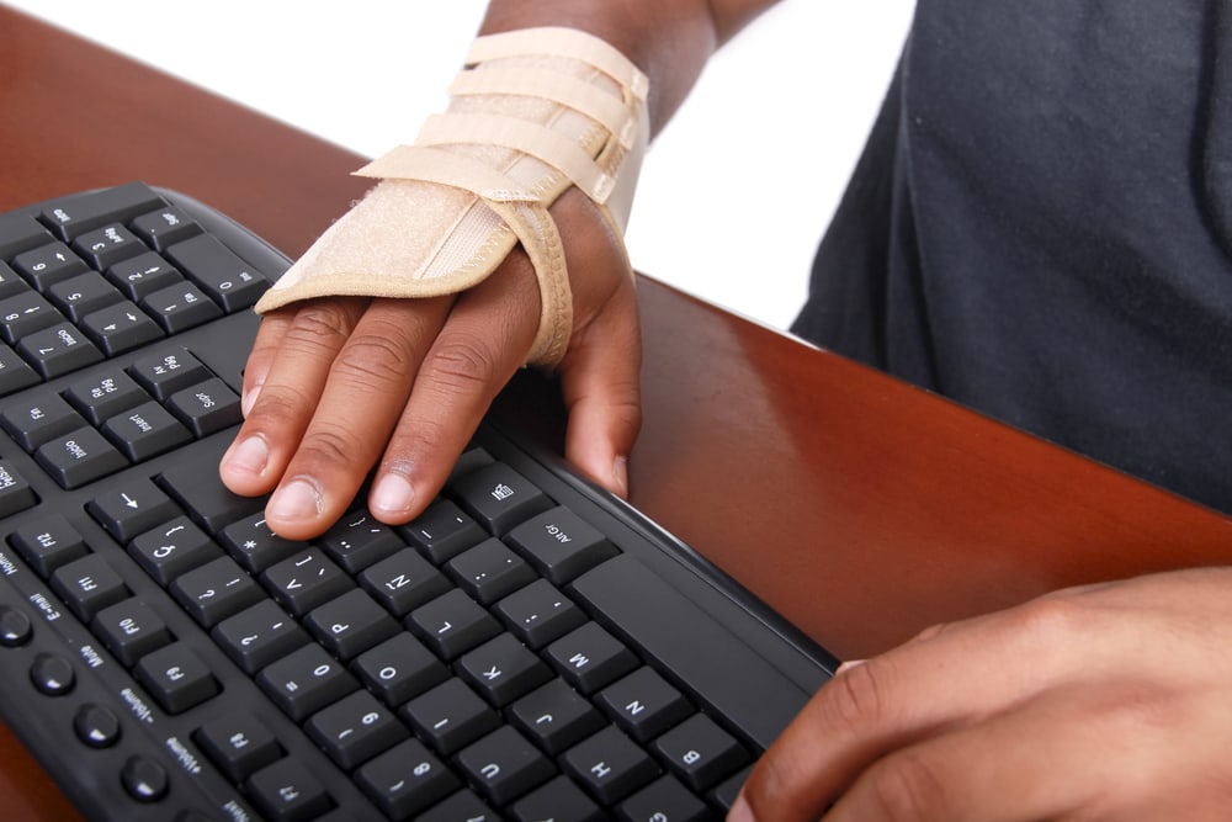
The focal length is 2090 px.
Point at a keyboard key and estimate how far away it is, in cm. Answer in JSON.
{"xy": [681, 643], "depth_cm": 53.9}
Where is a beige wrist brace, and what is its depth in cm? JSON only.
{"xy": [489, 180], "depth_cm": 65.2}
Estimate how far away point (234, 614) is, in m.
0.537
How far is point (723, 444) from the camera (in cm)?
63.6
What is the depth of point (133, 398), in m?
0.594
